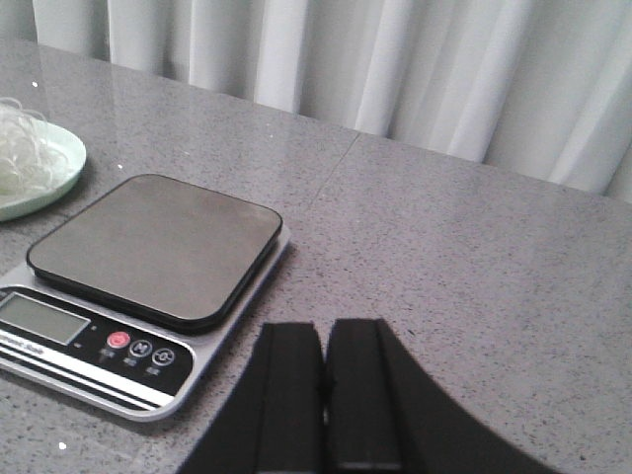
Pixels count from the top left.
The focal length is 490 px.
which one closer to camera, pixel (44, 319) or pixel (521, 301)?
Pixel (44, 319)
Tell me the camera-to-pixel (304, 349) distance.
9.8cm
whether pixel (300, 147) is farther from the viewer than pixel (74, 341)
Yep
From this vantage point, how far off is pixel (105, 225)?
35.0cm
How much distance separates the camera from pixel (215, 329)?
30.5cm
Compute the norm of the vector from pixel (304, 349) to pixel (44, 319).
24.8cm
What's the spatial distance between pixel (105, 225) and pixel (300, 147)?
30.3cm
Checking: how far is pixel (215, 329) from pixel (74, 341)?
7.9cm
